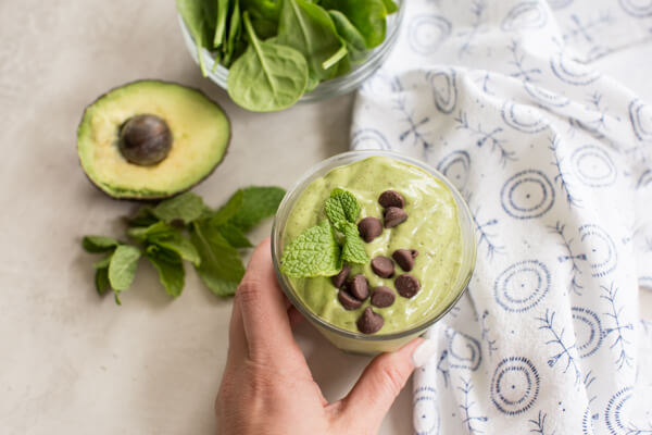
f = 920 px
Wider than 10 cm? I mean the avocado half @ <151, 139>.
Nope.
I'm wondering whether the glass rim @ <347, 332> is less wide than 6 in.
Yep.
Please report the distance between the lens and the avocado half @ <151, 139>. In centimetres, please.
47.0 cm.
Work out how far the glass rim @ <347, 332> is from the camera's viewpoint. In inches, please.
15.4 in.
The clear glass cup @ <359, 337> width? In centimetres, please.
8.9 cm.
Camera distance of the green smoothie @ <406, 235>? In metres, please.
0.389 m.
